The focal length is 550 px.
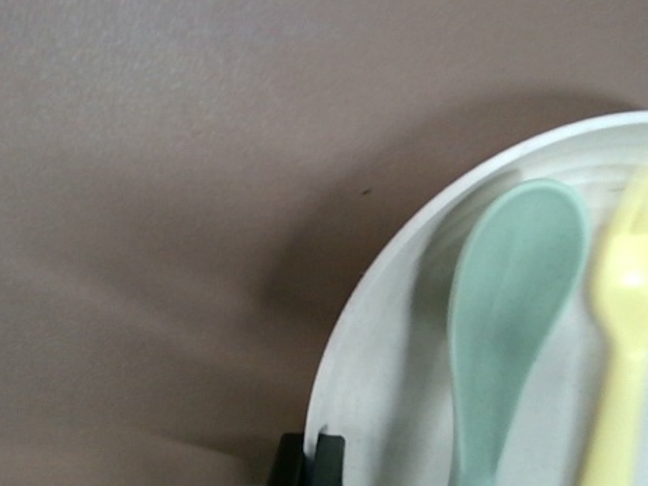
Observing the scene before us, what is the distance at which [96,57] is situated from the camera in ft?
0.478

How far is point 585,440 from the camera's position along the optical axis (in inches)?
7.53

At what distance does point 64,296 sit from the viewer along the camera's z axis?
154mm

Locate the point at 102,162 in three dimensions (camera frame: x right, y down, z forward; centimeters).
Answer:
(-5.9, -2.1, 15.0)

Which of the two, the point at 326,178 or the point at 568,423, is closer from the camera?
the point at 326,178

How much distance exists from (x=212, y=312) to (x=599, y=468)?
150 millimetres

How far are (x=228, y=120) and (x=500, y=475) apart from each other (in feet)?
0.496

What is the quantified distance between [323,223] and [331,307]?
26 mm

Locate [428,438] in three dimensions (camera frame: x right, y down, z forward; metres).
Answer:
(0.035, 0.066, 0.179)

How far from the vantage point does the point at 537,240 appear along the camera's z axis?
0.542 feet

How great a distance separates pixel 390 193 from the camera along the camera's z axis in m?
0.164

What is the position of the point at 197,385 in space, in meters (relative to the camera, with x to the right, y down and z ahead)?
(-0.038, 0.043, 0.164)

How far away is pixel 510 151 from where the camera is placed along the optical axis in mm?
152

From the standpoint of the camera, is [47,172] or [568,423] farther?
[568,423]

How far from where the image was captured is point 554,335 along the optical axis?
0.180 m

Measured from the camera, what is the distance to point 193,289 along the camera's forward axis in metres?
0.159

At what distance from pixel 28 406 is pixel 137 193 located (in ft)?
0.230

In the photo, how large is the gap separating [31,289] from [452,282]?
0.121 metres

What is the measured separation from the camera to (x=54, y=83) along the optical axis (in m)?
0.145

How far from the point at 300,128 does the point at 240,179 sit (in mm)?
22

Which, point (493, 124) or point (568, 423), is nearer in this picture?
point (493, 124)
